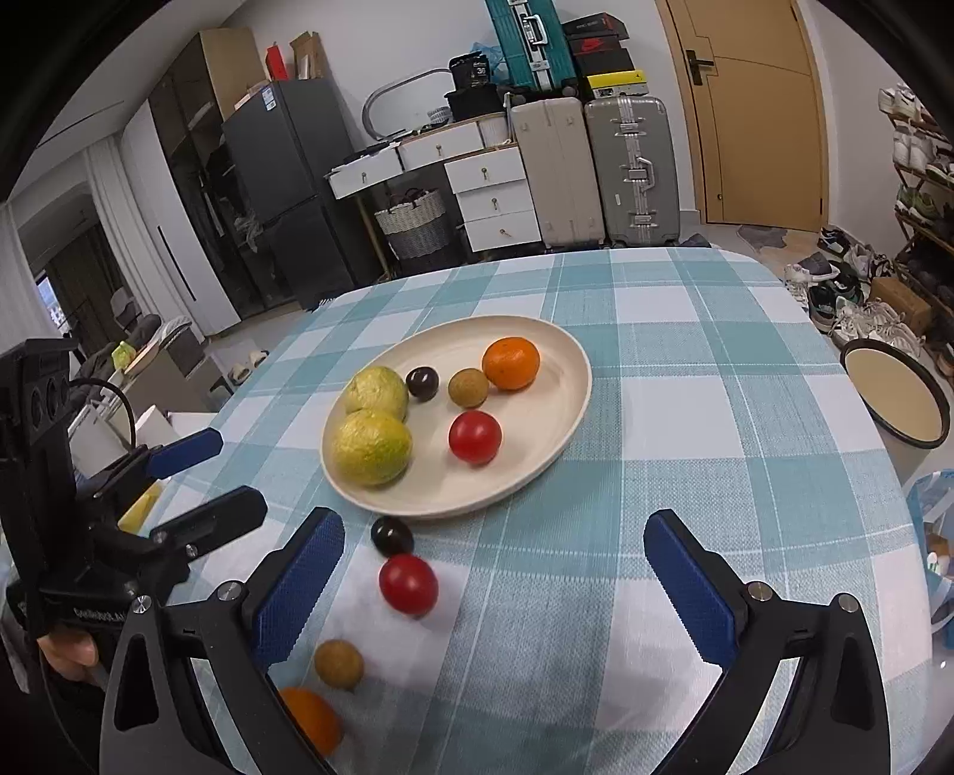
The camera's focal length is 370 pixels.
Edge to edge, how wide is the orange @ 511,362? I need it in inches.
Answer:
1.6in
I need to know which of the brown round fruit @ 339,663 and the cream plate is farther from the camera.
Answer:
the cream plate
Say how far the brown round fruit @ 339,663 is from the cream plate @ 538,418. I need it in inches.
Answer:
7.3in
